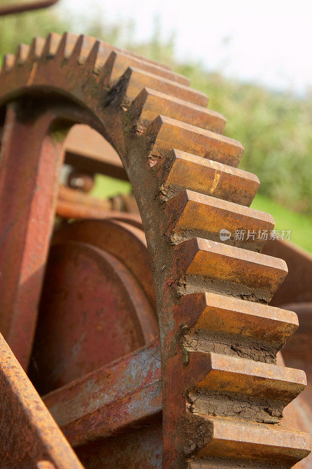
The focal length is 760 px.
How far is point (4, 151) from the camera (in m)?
0.836
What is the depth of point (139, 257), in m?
0.725
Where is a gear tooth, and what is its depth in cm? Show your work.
Position in the image: (237, 318)
Edge pixels: (176, 307), (295, 328)
Size in the image = √((295 − 176)² + (328 − 307)²) = 121 px
Physical size ≈ 9.0 cm
Distance from the camera = focal length × physical size / size in the image = 760 × 9.0 / 121 = 56.5 cm
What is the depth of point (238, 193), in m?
0.629
